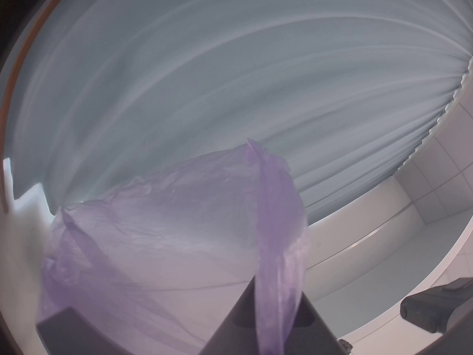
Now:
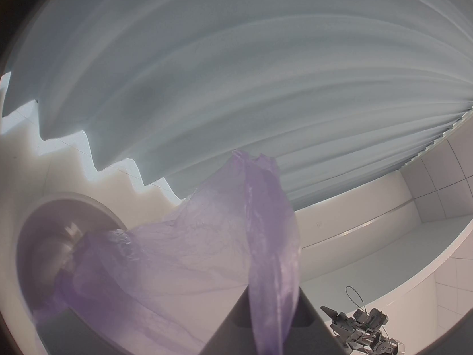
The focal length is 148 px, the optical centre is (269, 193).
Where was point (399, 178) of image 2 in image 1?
[394, 184]
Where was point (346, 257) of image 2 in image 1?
[351, 272]
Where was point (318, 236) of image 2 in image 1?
[320, 255]
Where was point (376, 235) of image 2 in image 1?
[379, 245]
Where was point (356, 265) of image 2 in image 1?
[363, 279]
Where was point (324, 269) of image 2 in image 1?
[330, 287]
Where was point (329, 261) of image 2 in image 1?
[335, 278]
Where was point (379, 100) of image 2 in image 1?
[334, 130]
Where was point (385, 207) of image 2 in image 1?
[385, 216]
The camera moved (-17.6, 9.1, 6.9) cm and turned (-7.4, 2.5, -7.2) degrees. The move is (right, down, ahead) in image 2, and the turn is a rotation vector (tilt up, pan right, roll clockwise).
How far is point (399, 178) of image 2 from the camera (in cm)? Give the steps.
Same point in image 1: (394, 184)
Lens distortion: too large to triangulate
Depth by eye ≈ 206.8 cm
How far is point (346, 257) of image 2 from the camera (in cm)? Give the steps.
Same point in image 1: (351, 272)
Lens distortion: too large to triangulate
Depth by eye ≈ 201.2 cm
